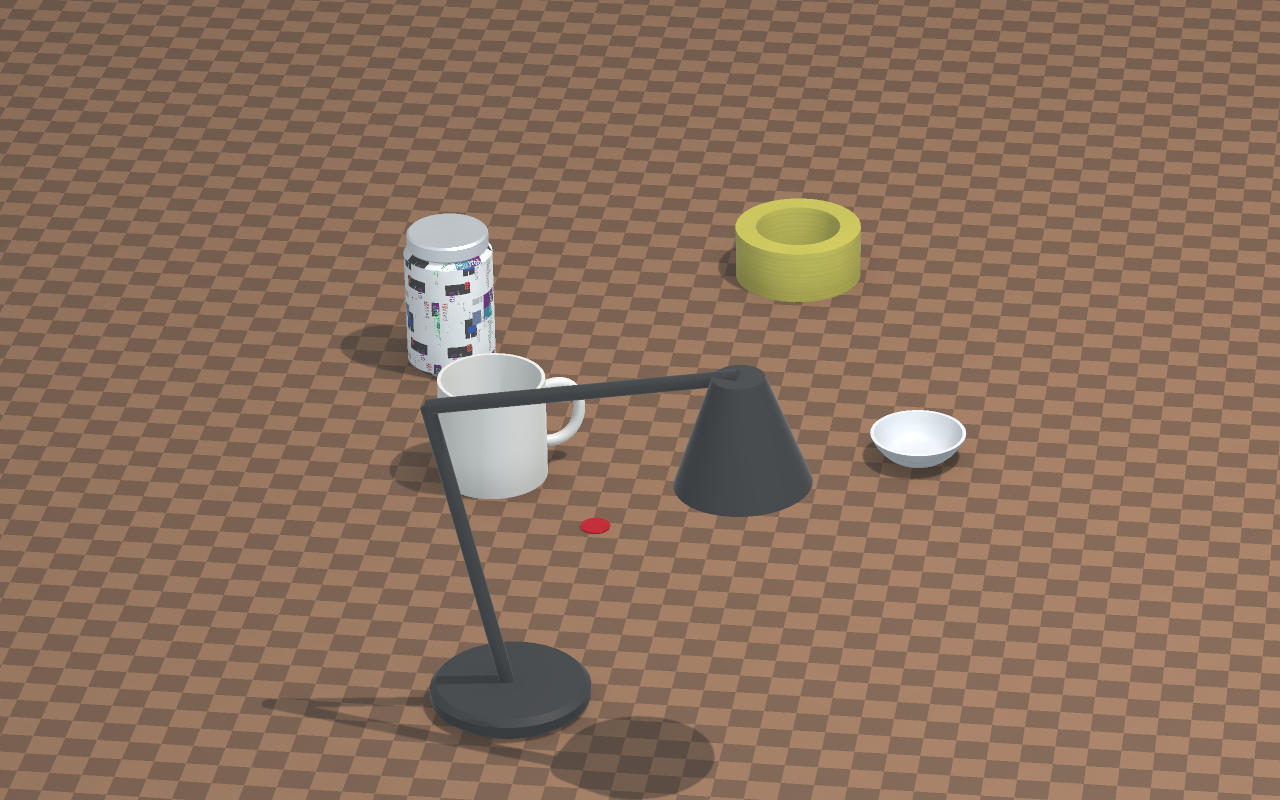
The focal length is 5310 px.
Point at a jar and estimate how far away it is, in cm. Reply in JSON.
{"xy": [448, 291], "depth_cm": 458.8}
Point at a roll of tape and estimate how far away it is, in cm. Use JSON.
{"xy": [798, 250], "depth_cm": 473.4}
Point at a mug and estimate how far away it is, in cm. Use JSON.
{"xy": [503, 435], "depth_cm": 441.6}
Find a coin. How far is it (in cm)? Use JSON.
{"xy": [595, 525], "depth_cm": 439.7}
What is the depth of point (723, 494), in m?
3.954
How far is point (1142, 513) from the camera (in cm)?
440.4
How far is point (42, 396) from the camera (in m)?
4.617
